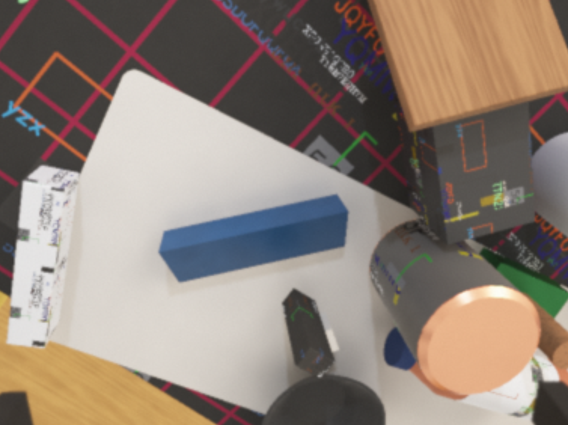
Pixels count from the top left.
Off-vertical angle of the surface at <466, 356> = 90 deg
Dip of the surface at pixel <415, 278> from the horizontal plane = 90 deg
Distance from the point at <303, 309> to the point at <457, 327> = 11.5 cm
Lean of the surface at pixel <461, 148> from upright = 90 deg
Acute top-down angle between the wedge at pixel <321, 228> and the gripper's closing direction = 10 deg
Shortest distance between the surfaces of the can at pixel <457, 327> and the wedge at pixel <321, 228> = 2.1 cm
